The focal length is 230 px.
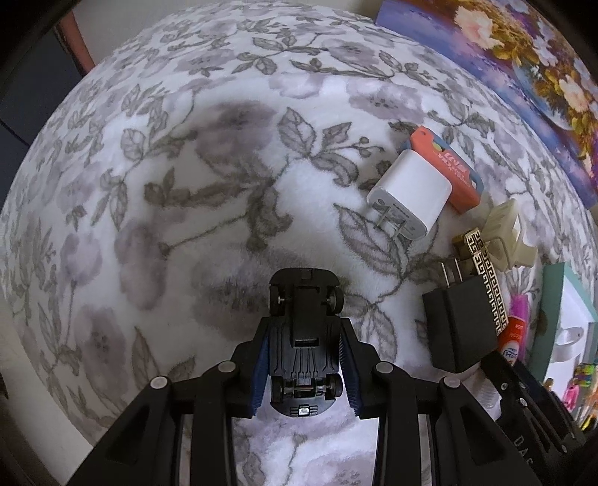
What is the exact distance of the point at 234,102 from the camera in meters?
0.147

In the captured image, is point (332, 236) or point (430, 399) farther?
point (332, 236)

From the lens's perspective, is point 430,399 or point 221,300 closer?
point 430,399

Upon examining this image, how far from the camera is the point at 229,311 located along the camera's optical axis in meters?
0.123

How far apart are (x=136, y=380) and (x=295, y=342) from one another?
117mm

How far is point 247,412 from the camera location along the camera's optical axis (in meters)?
0.063

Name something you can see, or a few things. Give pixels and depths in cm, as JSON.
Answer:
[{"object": "flowered blanket", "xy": [186, 168], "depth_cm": 13.6}]

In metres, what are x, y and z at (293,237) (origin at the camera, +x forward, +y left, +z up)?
(0.132, 0.006, 0.015)

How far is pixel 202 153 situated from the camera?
5.45 inches

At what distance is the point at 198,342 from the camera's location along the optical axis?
11.8 cm

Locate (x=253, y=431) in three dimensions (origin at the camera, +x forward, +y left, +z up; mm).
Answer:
(110, 30, -103)

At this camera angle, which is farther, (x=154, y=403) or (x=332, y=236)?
(x=332, y=236)

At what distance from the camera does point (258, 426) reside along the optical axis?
11.1 centimetres

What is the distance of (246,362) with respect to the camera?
7.9 cm

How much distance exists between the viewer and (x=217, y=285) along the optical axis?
0.125 meters

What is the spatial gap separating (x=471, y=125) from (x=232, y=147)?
23.8 centimetres

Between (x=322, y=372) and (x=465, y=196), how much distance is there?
146mm
